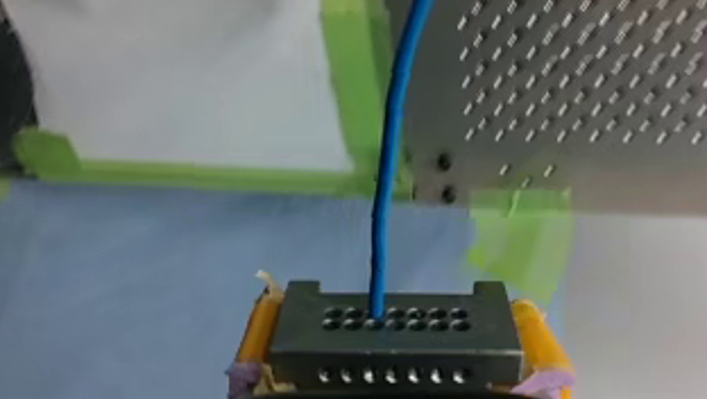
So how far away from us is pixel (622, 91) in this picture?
Around 410 millimetres

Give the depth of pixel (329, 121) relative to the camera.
Around 467 millimetres

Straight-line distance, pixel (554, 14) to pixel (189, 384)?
Around 518 millimetres

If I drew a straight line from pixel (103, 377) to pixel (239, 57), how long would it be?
Around 418 millimetres

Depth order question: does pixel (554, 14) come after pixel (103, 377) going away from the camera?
Nope

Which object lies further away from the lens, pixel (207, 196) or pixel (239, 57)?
Pixel (207, 196)

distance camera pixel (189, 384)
Around 705 millimetres

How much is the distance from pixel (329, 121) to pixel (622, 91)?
Around 189 millimetres

